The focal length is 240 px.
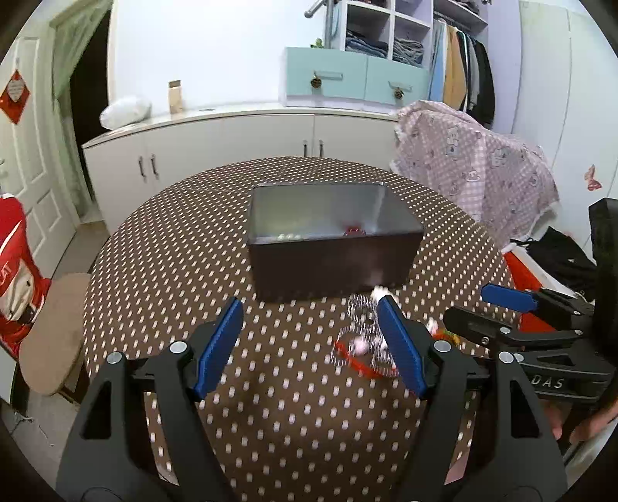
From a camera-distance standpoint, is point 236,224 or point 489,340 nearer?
point 489,340

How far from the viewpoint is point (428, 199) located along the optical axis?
1.238 feet

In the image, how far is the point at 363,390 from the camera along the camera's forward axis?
136 millimetres

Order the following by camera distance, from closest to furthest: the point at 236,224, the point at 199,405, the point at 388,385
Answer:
the point at 199,405, the point at 388,385, the point at 236,224

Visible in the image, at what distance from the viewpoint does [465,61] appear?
0.80m

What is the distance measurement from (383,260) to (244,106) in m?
1.15

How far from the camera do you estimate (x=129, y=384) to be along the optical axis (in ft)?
0.17

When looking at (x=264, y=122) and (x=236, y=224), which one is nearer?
(x=236, y=224)

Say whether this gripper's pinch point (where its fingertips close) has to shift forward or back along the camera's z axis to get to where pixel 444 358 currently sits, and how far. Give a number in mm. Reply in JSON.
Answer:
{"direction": "back", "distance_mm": 67}

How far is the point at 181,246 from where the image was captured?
0.812 feet

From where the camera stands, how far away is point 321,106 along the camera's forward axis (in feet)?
3.18

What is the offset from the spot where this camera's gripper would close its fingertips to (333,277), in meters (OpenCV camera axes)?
(0.019, -0.004, 0.057)

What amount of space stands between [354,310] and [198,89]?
4.745 ft

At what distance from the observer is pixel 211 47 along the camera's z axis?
933 millimetres

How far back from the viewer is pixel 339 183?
24.3 cm

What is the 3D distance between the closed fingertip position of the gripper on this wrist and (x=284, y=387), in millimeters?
68

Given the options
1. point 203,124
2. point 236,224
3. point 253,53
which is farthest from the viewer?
point 253,53

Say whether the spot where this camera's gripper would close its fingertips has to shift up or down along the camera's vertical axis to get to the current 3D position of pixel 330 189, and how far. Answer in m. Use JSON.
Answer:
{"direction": "up", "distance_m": 0.085}

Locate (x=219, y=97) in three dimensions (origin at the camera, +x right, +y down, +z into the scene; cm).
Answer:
(-52.3, -81.3, 113.4)

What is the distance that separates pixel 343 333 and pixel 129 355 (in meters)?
0.18

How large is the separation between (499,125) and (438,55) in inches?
22.06

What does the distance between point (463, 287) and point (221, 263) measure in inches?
10.23

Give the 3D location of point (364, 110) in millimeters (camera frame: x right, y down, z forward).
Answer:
(259, -615, 1010)

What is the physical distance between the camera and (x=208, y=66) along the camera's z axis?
1.00m

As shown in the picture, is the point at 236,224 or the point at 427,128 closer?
the point at 236,224

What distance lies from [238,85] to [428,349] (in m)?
1.46

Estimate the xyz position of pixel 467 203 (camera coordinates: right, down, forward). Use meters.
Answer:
(0.541, -0.120, 0.686)
